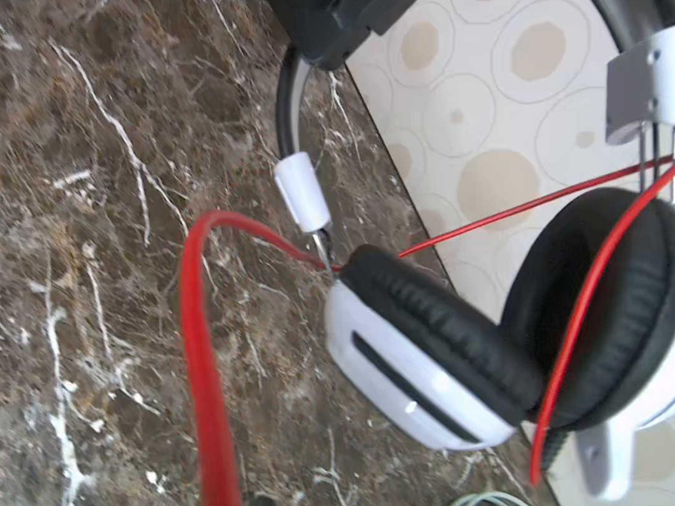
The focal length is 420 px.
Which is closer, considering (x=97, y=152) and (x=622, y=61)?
(x=622, y=61)

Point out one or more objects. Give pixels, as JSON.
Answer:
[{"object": "thin red cord", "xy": [207, 398]}]

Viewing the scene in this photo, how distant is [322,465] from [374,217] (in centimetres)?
32.2

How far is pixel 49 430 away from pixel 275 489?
0.701 ft

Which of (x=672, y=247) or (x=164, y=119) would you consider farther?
(x=164, y=119)

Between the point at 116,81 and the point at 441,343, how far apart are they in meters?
0.445

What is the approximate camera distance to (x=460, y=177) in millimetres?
669

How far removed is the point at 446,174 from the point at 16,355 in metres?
0.596

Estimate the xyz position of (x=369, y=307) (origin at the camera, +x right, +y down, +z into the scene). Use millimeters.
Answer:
(12, 22, 185)

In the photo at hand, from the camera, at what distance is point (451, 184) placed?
68.0 cm

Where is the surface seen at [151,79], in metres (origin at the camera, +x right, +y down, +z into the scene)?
(-0.220, -0.192, 0.472)

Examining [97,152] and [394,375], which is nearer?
[394,375]

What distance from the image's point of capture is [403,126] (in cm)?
70.8

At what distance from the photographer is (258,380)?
42.1 cm

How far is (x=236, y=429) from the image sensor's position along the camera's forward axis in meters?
0.388

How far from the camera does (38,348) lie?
305mm

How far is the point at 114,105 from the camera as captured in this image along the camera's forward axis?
1.408 ft

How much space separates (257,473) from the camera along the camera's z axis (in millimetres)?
386
